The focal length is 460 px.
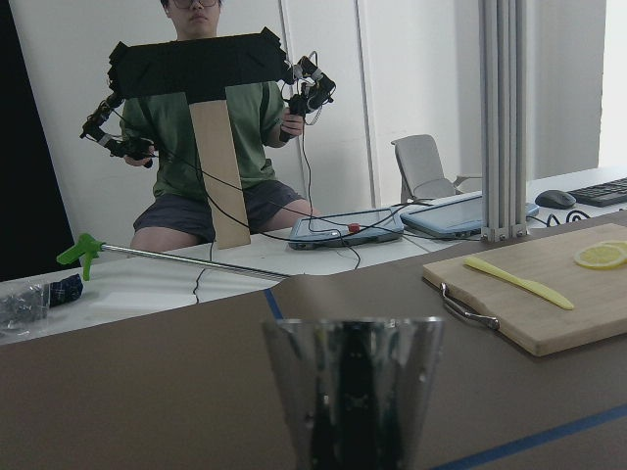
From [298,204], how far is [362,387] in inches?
53.84

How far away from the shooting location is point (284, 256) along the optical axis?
1139mm

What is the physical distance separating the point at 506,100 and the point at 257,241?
79.4 cm

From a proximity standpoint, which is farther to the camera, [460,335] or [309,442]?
[460,335]

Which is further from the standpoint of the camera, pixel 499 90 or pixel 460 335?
pixel 499 90

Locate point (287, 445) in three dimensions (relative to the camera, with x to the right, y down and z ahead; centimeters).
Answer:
(-2.1, 16.6, 36.5)

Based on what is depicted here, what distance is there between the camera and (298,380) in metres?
0.18

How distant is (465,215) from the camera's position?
1.18m

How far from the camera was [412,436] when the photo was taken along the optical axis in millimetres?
189

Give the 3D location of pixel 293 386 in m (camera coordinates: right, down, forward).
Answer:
(-0.008, 0.061, 0.186)

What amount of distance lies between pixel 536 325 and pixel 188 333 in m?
0.40

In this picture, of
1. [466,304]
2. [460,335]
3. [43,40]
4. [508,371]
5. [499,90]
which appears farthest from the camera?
[43,40]

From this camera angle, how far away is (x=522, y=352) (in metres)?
0.44

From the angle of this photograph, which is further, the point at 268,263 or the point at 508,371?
the point at 268,263

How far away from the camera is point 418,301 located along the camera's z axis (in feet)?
1.89

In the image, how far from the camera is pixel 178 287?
1020mm

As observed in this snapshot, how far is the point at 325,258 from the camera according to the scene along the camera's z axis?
3.541 feet

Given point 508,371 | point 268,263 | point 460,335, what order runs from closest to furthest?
point 508,371 < point 460,335 < point 268,263

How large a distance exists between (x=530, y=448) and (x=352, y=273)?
0.39 metres

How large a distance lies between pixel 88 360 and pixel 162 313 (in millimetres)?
122

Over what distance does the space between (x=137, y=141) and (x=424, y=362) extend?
1.45m

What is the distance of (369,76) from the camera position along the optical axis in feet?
8.61

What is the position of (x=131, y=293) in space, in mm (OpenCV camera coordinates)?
(-409, 125, 1024)
